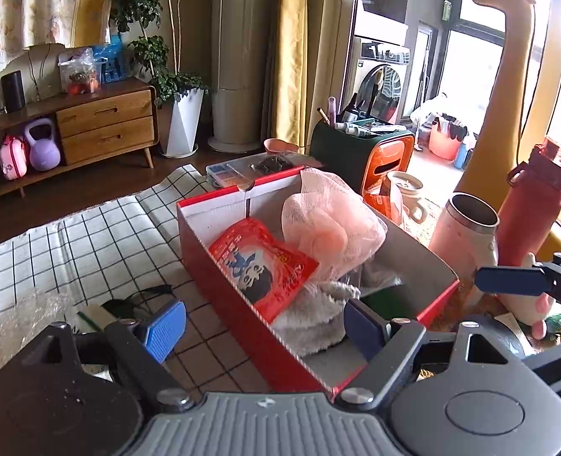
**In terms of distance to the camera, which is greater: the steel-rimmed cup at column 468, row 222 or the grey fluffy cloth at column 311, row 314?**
the steel-rimmed cup

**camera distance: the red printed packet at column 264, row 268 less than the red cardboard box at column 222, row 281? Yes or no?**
no

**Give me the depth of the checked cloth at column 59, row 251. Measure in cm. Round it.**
about 43 cm

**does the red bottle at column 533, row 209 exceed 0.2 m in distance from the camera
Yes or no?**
yes

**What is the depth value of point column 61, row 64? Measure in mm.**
about 1116 mm

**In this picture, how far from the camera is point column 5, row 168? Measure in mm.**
about 1075 mm

